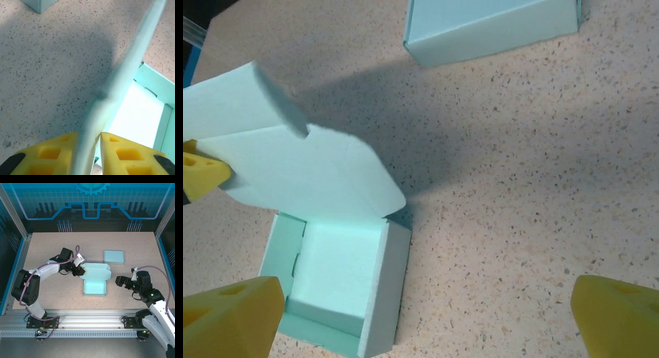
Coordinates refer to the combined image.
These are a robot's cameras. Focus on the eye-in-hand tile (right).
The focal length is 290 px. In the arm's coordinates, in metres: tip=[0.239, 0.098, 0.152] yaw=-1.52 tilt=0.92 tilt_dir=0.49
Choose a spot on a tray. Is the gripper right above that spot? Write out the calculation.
Tray: pixel (343, 276)
Going straight down, the gripper lands at: (522, 288)
Offset right in the image ≈ -0.172 m
Offset up in the image ≈ 0.012 m
Image right, in the arm's axes = (cos(yaw), sin(yaw)) = (cos(-1.52), sin(-1.52)) = (0.051, -0.999)
Image up, in the arm's axes = (-sin(yaw), cos(yaw)) = (0.999, 0.051)
Move = offset right × image right + offset up × image up = -0.172 × (0.051, -0.999) + 0.012 × (0.999, 0.051) = (0.003, 0.172) m
Target = tip + move = (0.239, 0.098) + (0.003, 0.172) = (0.242, 0.270) m
Distance to move = √(0.003² + 0.172²) = 0.172 m
Lined up (within 0.02 m)? 0.172 ≥ 0.02, so no
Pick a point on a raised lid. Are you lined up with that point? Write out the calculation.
Raised lid: pixel (309, 175)
Going straight down, the gripper lands at: (522, 288)
Offset right in the image ≈ -0.125 m
Offset up in the image ≈ 0.079 m
Image right, in the arm's axes = (cos(yaw), sin(yaw)) = (cos(-1.52), sin(-1.52)) = (0.051, -0.999)
Image up, in the arm's axes = (-sin(yaw), cos(yaw)) = (0.999, 0.051)
Move = offset right × image right + offset up × image up = -0.125 × (0.051, -0.999) + 0.079 × (0.999, 0.051) = (0.073, 0.129) m
Target = tip + move = (0.239, 0.098) + (0.073, 0.129) = (0.312, 0.227) m
Distance to move = √(0.073² + 0.129²) = 0.148 m
Lined up (within 0.02 m)? 0.148 ≥ 0.02, so no
